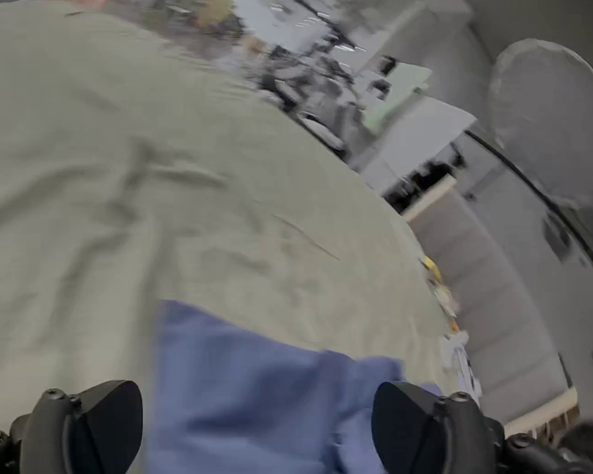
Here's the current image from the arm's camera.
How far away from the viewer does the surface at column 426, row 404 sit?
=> 64 millimeters
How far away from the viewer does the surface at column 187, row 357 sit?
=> 134 millimeters
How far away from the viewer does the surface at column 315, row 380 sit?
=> 193 millimeters
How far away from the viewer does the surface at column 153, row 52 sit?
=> 482 millimeters
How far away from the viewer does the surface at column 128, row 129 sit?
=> 236 millimeters
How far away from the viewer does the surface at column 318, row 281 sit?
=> 315 millimeters
